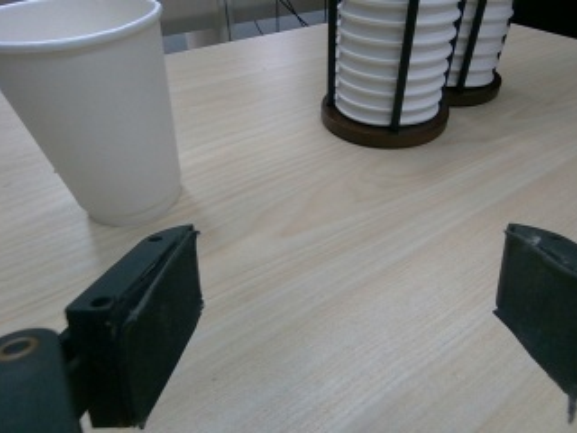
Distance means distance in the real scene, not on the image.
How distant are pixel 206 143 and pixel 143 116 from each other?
10.7cm

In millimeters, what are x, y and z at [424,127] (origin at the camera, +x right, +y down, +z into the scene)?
(105, -69, 293)

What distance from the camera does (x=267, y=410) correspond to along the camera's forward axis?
0.151 metres

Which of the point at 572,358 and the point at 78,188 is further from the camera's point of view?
the point at 78,188

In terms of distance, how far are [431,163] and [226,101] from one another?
0.647 ft

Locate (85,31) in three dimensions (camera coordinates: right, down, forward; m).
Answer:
(-0.115, -0.105, 0.231)

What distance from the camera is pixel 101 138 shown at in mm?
198

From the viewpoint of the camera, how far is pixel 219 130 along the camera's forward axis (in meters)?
0.326

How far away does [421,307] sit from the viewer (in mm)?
183

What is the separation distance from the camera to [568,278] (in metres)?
0.067

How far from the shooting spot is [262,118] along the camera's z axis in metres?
0.342

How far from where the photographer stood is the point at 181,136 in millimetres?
323

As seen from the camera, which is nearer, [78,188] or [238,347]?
[238,347]

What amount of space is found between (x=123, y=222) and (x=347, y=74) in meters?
0.186

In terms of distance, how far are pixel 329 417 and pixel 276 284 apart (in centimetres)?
7.0

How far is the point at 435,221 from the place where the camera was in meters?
0.230

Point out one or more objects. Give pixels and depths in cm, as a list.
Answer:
- single cup (80, 109): 18.4 cm

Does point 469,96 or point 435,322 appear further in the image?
point 469,96
